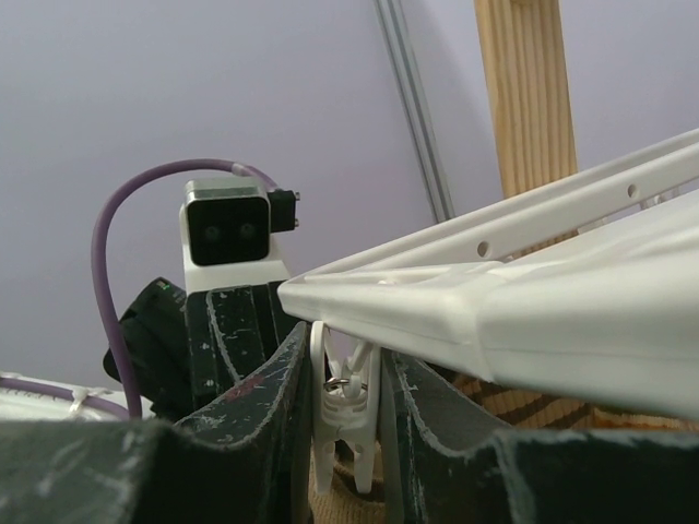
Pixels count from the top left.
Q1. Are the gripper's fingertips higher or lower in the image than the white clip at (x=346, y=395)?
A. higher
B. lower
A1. A

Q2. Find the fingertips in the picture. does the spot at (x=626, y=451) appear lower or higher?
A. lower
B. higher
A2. A

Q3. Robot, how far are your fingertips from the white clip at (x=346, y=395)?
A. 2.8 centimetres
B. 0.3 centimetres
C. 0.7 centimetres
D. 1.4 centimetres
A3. A

